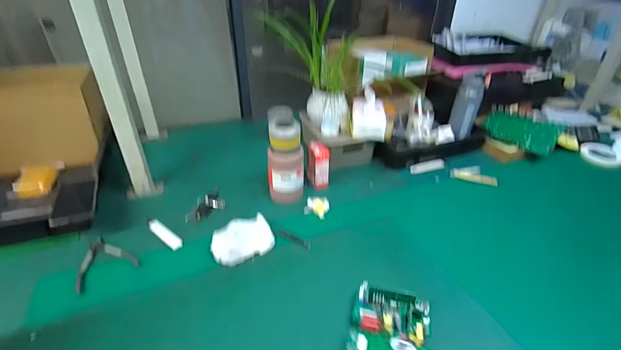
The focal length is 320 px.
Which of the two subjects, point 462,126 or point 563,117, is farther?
point 563,117

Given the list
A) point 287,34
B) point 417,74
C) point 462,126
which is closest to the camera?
point 287,34

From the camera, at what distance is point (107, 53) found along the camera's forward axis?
66.6 centimetres

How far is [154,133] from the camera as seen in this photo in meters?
1.10

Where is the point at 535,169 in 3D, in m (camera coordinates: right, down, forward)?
(0.656, -0.017, 0.944)

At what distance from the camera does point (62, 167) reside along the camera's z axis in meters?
0.89

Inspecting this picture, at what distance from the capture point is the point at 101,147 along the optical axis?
90.8 centimetres

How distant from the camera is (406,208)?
2.717ft

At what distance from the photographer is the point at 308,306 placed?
1.937 feet

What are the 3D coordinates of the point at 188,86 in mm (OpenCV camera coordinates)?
(-914, -664, 2421)

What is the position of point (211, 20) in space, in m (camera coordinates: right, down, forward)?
(-0.720, -1.122, 2.342)

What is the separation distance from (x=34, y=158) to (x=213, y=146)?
503 millimetres

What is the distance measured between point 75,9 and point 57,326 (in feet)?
1.85

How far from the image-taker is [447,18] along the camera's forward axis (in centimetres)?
130.9

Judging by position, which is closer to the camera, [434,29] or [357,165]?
[357,165]

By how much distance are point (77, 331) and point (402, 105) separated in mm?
1028

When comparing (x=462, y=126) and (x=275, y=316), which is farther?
(x=462, y=126)

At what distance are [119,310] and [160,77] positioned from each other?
2081 mm

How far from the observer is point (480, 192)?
0.89 metres

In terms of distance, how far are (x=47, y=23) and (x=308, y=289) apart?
2162 millimetres

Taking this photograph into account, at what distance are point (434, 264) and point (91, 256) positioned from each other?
2.323 ft

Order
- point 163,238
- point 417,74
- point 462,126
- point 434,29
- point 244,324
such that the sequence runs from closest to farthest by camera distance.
point 244,324 → point 163,238 → point 462,126 → point 417,74 → point 434,29

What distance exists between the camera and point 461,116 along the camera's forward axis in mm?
1003
